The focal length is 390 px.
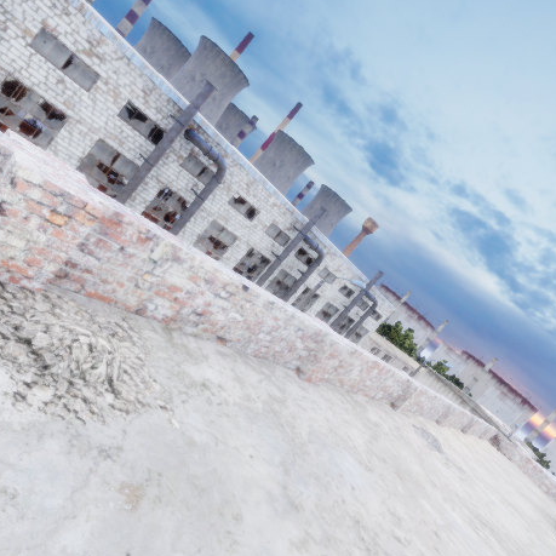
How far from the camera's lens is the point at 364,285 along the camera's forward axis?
22.0m

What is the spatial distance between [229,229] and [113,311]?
84.0 feet

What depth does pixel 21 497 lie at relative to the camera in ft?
5.35

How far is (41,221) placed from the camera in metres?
2.63

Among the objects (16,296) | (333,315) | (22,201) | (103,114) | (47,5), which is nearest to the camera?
(22,201)

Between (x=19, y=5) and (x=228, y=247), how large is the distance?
1771 cm

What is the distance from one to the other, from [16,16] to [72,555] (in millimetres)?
21674

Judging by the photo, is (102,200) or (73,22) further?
(73,22)

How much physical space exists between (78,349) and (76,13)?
817 inches

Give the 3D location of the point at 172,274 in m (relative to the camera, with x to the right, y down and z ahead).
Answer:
(-1.01, -0.03, 3.72)

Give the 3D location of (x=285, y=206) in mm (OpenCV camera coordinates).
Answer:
(553, -5509, 29946)

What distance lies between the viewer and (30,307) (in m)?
2.69

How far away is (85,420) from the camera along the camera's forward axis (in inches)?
87.3

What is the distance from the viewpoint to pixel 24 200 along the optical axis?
8.23ft

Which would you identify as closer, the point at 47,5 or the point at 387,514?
the point at 387,514

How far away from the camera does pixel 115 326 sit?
3210 millimetres

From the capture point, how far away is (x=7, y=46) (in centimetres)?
1676

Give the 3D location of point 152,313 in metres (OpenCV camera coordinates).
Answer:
(-1.25, 0.35, 3.85)

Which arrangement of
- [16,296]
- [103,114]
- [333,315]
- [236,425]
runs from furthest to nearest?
[333,315] > [103,114] > [236,425] > [16,296]

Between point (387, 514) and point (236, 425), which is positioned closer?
point (236, 425)

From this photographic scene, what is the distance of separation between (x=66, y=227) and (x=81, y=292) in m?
0.77

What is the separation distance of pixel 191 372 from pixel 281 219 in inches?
1098

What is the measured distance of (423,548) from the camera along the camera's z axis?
13.3ft
